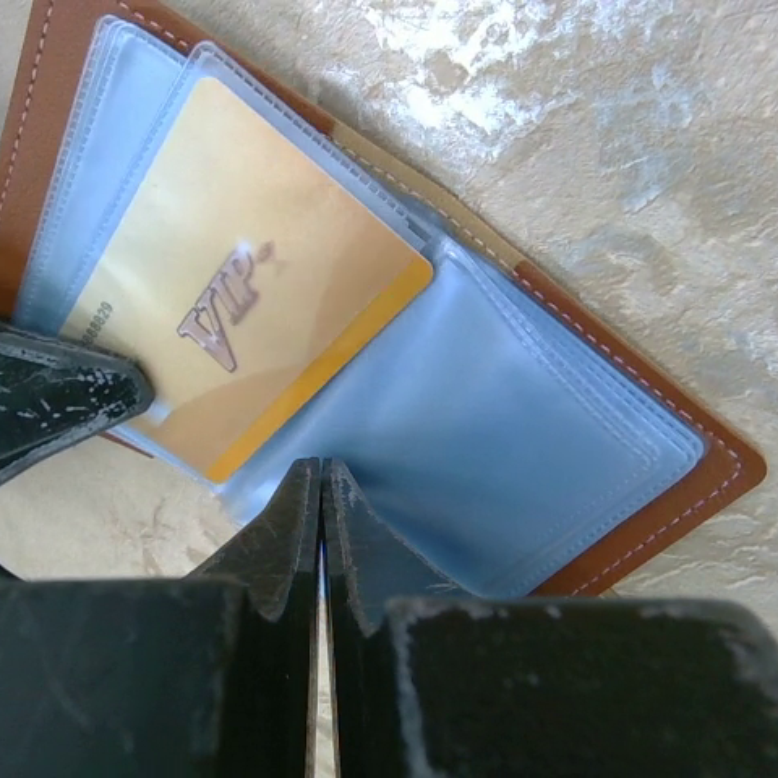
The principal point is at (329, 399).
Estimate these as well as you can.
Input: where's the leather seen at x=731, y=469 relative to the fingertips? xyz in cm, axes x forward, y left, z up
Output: (-3.7, -7.3, 0.5)
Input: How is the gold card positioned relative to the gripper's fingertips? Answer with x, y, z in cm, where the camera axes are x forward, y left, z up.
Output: (-2.2, 1.5, 4.2)
